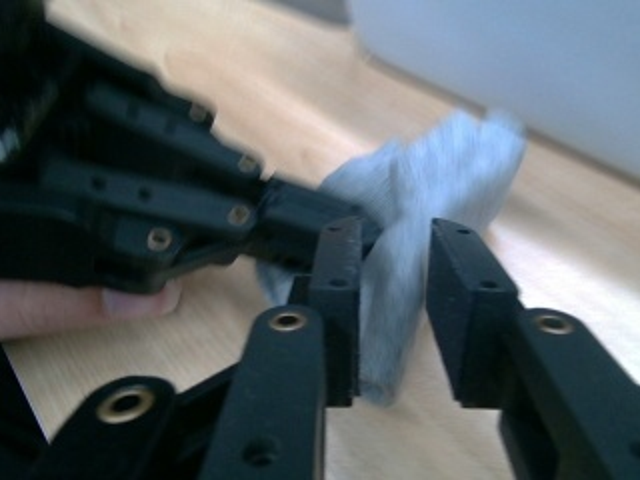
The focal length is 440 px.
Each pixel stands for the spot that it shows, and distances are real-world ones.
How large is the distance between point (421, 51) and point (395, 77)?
0.088 ft

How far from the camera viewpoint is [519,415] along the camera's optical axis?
65 mm

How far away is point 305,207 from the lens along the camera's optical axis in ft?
0.388

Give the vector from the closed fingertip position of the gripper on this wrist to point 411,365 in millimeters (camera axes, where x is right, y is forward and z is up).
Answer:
(11, 28, -34)

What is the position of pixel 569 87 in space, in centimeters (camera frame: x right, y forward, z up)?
(9.1, 15.0, 5.6)

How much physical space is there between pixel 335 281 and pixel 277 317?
0.012 m

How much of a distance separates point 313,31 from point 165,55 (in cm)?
9.0

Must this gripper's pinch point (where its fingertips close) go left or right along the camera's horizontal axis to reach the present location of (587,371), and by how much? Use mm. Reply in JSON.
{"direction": "right", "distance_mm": 16}

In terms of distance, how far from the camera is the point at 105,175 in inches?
4.43

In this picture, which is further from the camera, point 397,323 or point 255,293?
point 255,293

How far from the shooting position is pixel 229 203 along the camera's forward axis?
0.409 feet

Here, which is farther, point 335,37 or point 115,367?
point 335,37

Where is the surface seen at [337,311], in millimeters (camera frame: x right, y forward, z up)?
(3, 70, -11)

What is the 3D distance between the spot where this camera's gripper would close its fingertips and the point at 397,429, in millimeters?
55

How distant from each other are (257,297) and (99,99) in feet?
0.267

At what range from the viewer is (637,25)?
11.9 cm

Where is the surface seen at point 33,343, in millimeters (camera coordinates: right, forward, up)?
(-107, 172, -39)

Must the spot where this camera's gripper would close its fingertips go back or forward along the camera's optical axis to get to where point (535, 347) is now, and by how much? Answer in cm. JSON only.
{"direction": "back", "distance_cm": 5.1}

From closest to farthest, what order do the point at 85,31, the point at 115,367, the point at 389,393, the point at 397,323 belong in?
1. the point at 397,323
2. the point at 389,393
3. the point at 115,367
4. the point at 85,31

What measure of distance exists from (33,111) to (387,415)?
12.6 cm

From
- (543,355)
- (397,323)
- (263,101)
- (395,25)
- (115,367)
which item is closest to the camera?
(543,355)

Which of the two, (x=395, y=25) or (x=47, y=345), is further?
(x=395, y=25)

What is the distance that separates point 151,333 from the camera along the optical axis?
16.5cm

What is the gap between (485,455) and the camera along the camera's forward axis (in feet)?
0.397

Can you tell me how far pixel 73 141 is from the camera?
0.405 ft

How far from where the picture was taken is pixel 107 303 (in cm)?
13.1

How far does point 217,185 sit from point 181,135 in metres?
0.017
